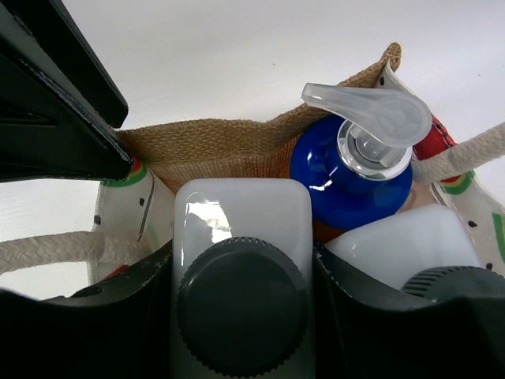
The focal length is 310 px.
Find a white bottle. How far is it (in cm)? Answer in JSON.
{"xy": [242, 299], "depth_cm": 7.7}
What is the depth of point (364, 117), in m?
0.095
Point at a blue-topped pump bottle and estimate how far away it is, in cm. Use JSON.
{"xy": [351, 158], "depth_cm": 11.1}
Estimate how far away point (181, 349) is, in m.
0.097
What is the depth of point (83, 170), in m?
0.109
